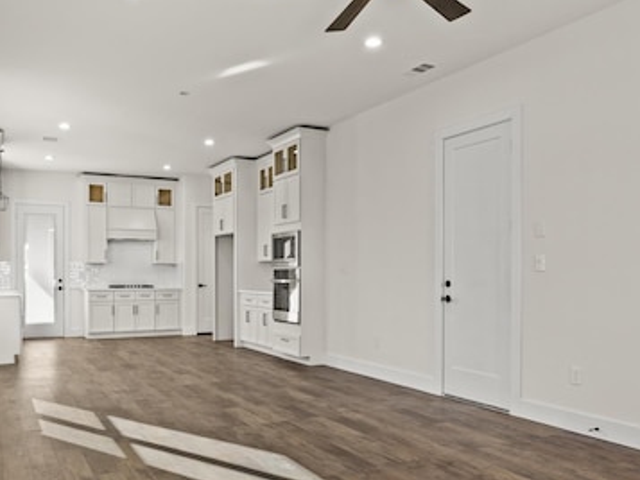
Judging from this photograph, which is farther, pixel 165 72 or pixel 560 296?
pixel 165 72

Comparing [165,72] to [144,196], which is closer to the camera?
[165,72]

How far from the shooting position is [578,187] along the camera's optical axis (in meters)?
4.36

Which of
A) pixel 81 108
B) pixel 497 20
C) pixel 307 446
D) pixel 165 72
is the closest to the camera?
pixel 307 446

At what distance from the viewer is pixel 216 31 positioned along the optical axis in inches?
173

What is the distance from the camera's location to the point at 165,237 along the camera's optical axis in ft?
34.0

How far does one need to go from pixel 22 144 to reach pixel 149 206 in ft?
9.22

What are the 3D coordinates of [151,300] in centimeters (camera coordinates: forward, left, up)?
(986, 292, -104)

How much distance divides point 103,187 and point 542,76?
7.51m

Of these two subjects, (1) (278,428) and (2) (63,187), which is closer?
(1) (278,428)

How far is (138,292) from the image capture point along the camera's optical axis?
9.75m

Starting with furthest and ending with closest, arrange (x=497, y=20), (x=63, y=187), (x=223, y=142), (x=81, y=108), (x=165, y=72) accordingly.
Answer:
(x=63, y=187)
(x=223, y=142)
(x=81, y=108)
(x=165, y=72)
(x=497, y=20)

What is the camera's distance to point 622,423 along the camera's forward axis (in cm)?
395

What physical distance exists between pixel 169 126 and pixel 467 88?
139 inches

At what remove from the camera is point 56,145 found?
788cm

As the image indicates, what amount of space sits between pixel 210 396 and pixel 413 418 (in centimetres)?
176

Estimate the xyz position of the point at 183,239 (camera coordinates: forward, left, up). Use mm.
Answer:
(10279, 2436, 9)

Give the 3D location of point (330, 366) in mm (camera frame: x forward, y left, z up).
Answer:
(6894, -116, -1503)

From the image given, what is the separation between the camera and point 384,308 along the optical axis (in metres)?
6.08

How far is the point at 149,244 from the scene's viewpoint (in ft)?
34.4

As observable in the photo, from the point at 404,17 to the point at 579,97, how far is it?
1373 millimetres

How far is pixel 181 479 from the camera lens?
297cm

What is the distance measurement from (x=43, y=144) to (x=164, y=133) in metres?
1.83
